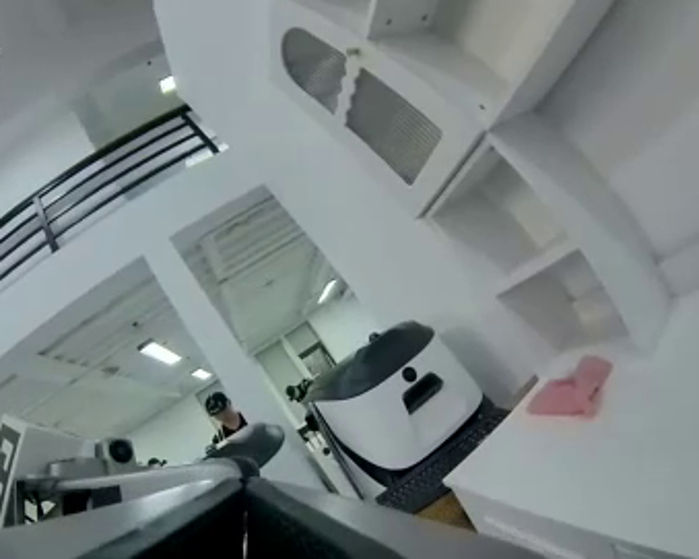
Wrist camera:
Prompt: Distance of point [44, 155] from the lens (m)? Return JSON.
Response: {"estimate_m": 2.25}

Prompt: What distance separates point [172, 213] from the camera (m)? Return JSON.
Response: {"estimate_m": 1.90}

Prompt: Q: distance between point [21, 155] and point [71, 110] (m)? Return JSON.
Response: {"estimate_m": 0.74}

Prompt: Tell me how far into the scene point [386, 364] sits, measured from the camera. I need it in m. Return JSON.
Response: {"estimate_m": 1.05}

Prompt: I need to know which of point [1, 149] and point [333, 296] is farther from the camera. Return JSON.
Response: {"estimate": "point [333, 296]"}

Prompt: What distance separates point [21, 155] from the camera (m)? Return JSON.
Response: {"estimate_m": 2.05}

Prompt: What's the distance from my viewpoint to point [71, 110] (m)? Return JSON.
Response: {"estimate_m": 2.24}

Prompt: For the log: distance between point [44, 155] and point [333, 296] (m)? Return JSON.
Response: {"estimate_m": 3.99}

